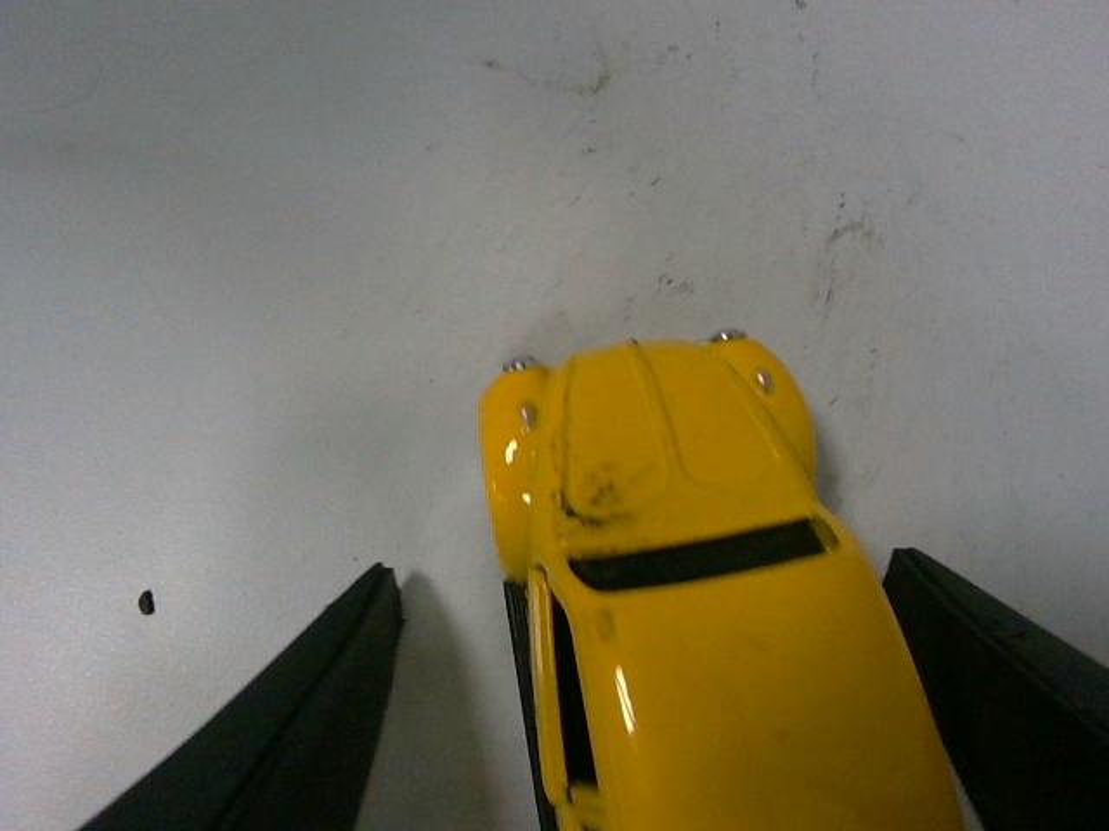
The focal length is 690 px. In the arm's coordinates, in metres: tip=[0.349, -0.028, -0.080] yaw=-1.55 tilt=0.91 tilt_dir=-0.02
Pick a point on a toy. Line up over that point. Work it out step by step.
Toy: pixel (718, 676)
Where the gripper would land: (609, 578)
Gap right in the image: about 0.008 m
Gap up in the image: about -0.015 m
Image right, in the arm's axes = (cos(yaw), sin(yaw)) = (cos(-1.55), sin(-1.55)) = (0.021, -1.000)
Image up, in the arm's axes = (-sin(yaw), cos(yaw)) = (1.000, 0.021)
Move = gap right * image right + gap up * image up = 0.008 * (0.021, -1.000) + (-0.015) * (1.000, 0.021) = (-0.015, -0.008) m
Goal = tip + move = (0.349, -0.028) + (-0.015, -0.008) = (0.334, -0.036) m
Length of the move = sqrt((-0.015)^2 + (-0.008)^2) = 0.017 m
Lined up before the move (within 0.02 m)? 0.017 < 0.02, so yes
